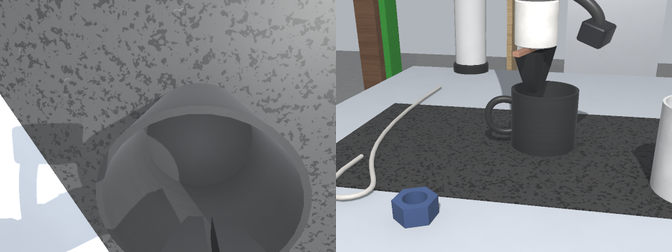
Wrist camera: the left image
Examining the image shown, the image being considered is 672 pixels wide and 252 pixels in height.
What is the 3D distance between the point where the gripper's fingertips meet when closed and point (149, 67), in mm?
111

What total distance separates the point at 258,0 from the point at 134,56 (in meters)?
0.092

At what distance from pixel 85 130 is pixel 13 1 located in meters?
0.103

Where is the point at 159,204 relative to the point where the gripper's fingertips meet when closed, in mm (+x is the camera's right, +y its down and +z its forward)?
(-24, 7, 43)

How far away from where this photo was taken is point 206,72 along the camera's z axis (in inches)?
5.36

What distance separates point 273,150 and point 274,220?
0.035 m

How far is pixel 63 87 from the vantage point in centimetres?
15.8

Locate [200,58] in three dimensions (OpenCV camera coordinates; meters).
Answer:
(0.024, -0.049, 0.134)

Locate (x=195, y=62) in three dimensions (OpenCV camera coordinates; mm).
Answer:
(21, -47, 135)

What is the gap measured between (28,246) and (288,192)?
282 millimetres

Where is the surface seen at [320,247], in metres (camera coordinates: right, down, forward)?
(0.148, 0.119, 0.170)

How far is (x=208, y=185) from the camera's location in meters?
0.161

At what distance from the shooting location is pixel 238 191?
0.439 ft

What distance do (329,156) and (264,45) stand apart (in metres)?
0.104

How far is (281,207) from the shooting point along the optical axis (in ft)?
0.291

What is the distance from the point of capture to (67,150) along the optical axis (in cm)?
17.6

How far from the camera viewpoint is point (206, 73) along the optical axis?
0.136 metres

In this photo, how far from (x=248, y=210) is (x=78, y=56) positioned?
0.162m

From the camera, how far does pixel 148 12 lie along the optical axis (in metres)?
0.130

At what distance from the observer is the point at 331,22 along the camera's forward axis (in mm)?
114
